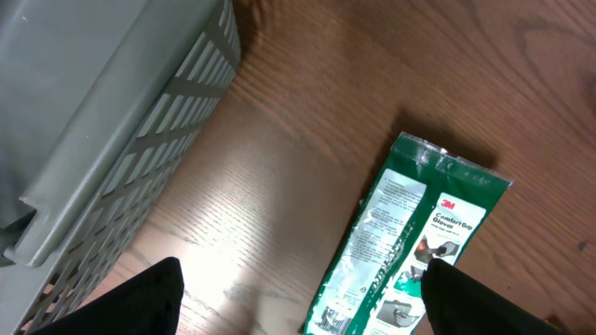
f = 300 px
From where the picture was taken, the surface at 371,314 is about 38 cm away.
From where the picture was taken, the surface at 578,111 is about 37 cm away.
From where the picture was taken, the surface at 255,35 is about 35 cm away.
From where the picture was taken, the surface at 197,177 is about 37 cm away.
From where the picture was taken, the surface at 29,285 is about 16 cm away.
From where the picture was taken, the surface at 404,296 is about 37 cm away.
